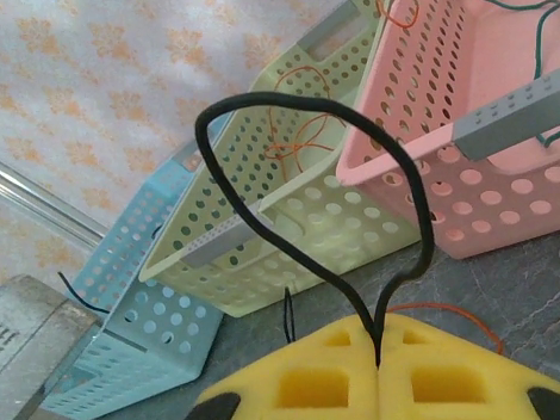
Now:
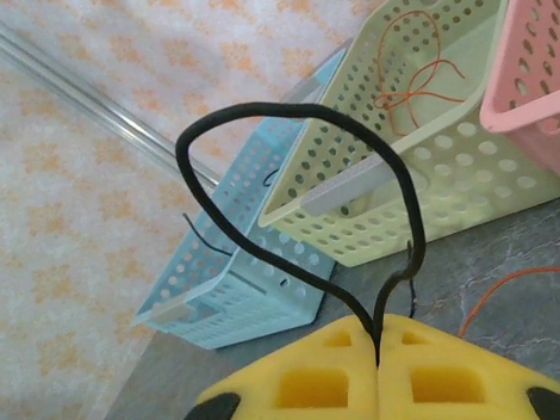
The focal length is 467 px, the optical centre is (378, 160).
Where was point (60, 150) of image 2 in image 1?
out of view
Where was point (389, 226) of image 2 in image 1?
[273, 273]
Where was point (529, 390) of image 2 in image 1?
on the gripper
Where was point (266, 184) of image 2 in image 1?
[153, 236]
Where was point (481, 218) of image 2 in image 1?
[356, 262]
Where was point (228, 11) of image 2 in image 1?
[118, 60]
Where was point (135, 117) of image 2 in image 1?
[8, 168]
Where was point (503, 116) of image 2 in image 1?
[354, 170]
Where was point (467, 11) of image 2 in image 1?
[354, 67]
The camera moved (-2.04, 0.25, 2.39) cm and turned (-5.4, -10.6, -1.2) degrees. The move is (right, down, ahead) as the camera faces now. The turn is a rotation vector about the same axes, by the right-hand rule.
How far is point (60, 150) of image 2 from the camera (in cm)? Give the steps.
In image 1: out of view, so can't triangulate
Depth ≈ 71.8 cm
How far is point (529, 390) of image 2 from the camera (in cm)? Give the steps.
In image 1: it moves with the camera, so can't triangulate
Depth ≈ 6.3 cm
